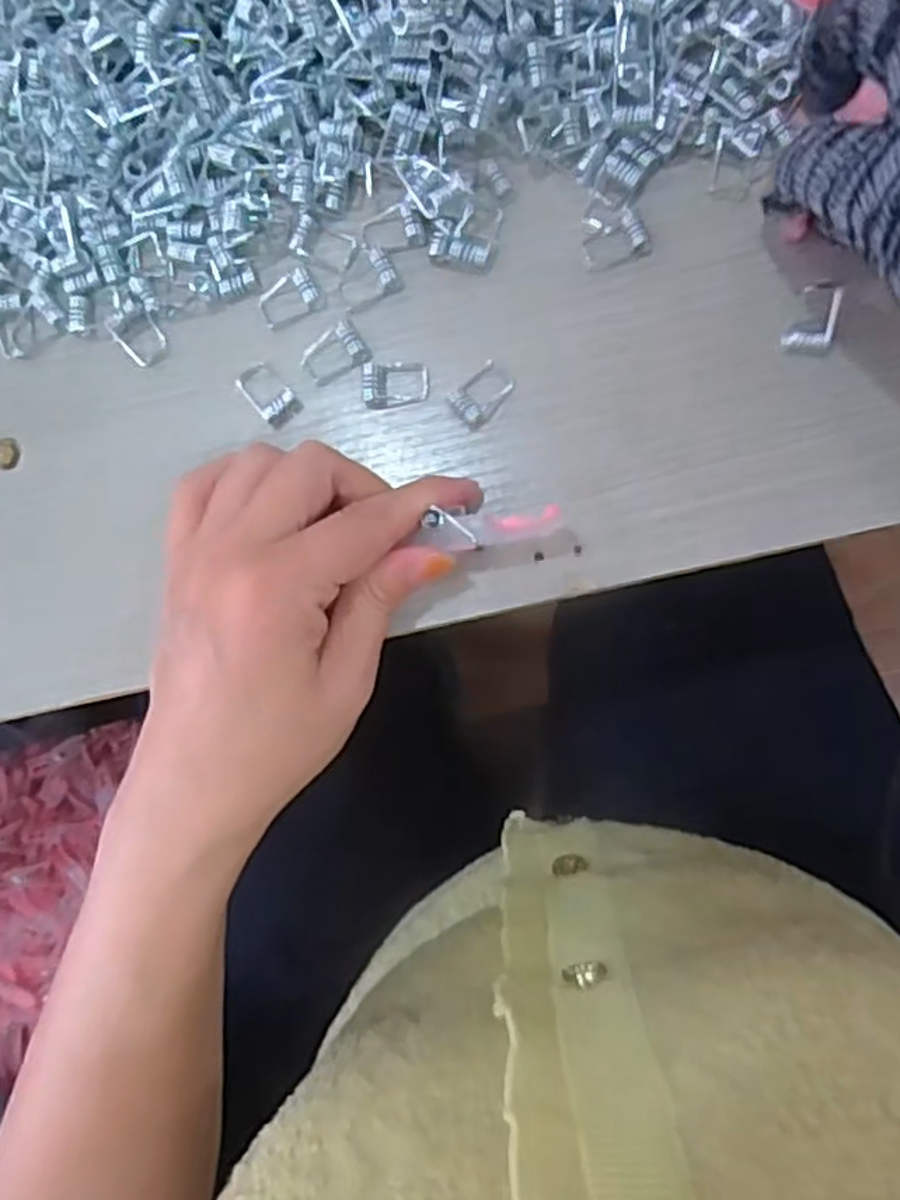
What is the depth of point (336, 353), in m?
0.30
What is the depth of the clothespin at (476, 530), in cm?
27.5
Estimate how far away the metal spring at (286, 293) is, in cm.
30.2
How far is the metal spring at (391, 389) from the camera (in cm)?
29.8
